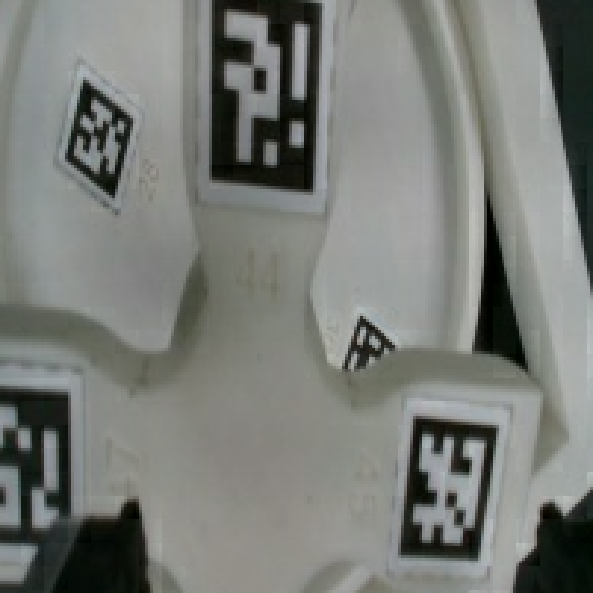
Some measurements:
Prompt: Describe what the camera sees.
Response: The view is a close-up of off-white, smooth-looking parts with several square black-and-white coded markers stuck on them. One part in front has broad arms and faint numbers on its surface, and a rounded, pale piece lies behind it. Dark gripper tips show at the lower left and lower right edges.

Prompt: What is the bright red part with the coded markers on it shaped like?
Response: The part with the markers is off-white rather than red, and it has broad arms that branch out from a central body.

Prompt: Roughly how much farther back than the point at (284, 358) is the point at (429, 243)?
Response: 4.4 in.

Prompt: Which one is farther, camera-wise: the point at (116, 340) or the point at (500, 128)?
Response: The point at (500, 128).

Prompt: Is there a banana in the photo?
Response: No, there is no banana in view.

Prompt: What is the true 3D distance from the point at (116, 340) to the point at (63, 95)?
Response: 4.4 in.

